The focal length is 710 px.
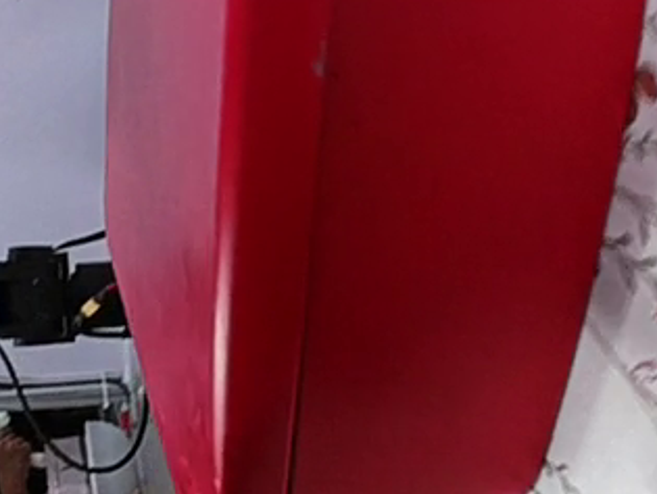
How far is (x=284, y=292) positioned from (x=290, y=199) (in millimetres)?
13

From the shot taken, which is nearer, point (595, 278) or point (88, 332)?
point (595, 278)

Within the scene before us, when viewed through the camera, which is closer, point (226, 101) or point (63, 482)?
point (226, 101)

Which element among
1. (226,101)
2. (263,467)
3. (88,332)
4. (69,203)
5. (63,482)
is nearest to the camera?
(226,101)

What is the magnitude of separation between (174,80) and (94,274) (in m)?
0.544

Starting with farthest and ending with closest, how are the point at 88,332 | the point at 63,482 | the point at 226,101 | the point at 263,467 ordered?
the point at 63,482
the point at 88,332
the point at 263,467
the point at 226,101

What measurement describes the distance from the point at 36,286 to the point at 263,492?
53.6cm

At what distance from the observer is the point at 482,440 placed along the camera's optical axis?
0.118 m

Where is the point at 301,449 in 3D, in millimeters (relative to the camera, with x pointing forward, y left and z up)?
(103, 4, -30)

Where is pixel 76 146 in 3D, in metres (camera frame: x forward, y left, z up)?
(0.784, 0.293, 0.113)

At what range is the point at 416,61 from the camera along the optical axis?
86 mm

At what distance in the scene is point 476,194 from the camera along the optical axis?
9.7 centimetres

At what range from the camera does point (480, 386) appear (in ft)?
0.368

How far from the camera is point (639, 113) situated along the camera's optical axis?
10.2 cm

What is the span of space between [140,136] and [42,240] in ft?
2.399

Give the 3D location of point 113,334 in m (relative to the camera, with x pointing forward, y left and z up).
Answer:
(0.648, 0.202, -0.084)

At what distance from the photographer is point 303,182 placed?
0.087 metres

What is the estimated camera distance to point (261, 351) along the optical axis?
94 mm

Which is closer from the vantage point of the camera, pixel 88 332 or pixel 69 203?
pixel 88 332

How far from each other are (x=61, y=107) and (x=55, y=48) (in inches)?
2.66

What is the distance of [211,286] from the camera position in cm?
9.2

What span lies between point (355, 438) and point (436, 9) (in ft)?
0.208

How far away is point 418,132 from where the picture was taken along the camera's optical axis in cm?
9.0
